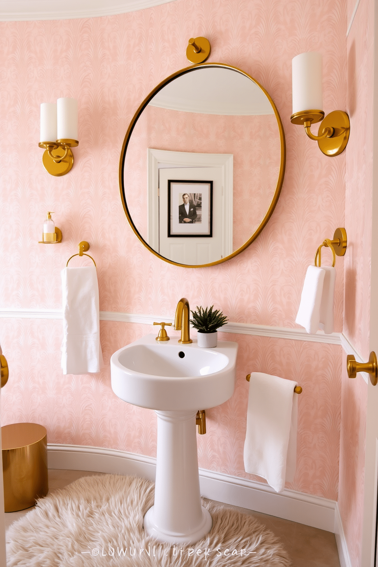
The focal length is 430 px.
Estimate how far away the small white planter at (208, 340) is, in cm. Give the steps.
Endpoints: (197, 339), (217, 339)
Physical span ≈ 8.7 cm
Span in the image = 217 - 197 = 20 px
Depth = focal length × physical span / span in the image = 430 × 8.7 / 20 = 187.0 cm
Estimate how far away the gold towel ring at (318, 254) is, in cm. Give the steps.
Endpoints: (332, 240), (332, 266)
Physical span ≈ 10.5 cm
Span in the image = 266 - 240 = 26 px
Depth = focal length × physical span / span in the image = 430 × 10.5 / 26 = 173.7 cm
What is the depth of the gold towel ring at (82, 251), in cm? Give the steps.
Endpoints: (66, 264), (95, 264)
Physical span ≈ 15.5 cm
Span in the image = 95 - 66 = 29 px
Depth = focal length × physical span / span in the image = 430 × 15.5 / 29 = 229.8 cm
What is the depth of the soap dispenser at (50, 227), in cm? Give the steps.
Endpoints: (50, 211), (41, 243)
Physical span ≈ 17.0 cm
Span in the image = √((50 - 41)² + (243 - 211)²) = 33 px
Depth = focal length × physical span / span in the image = 430 × 17.0 / 33 = 221.5 cm
